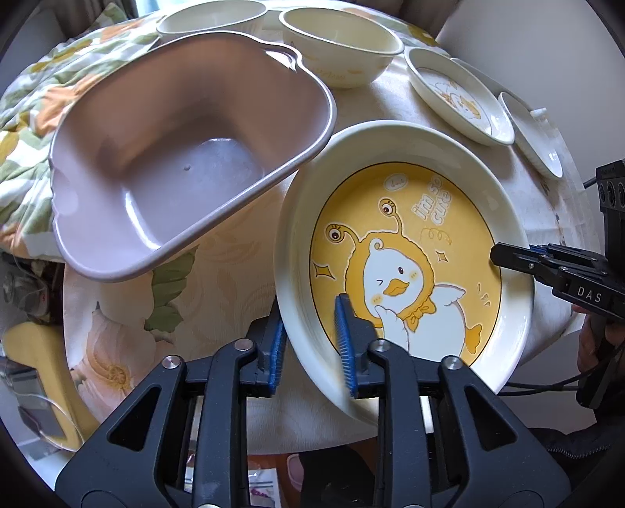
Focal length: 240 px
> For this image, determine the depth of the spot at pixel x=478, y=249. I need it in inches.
6.1
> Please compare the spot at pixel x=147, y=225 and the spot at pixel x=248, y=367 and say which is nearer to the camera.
spot at pixel x=248, y=367
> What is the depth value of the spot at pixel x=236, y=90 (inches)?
5.4
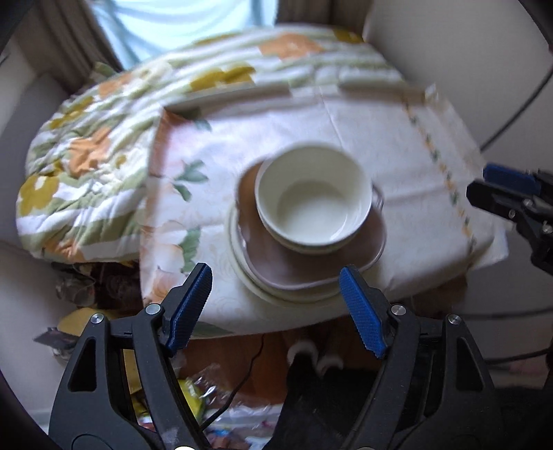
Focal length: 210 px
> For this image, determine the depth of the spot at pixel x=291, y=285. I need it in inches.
7.4
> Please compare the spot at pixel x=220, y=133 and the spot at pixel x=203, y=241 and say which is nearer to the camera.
spot at pixel x=203, y=241
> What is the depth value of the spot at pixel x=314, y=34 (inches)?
30.7
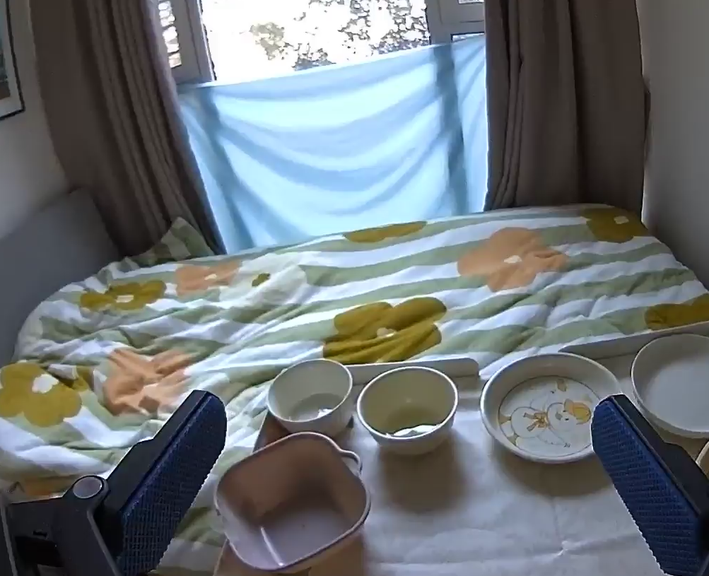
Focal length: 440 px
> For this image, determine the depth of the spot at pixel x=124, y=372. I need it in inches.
37.5
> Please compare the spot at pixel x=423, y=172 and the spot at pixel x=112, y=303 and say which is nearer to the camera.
spot at pixel x=112, y=303
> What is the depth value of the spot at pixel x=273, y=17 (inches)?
53.3
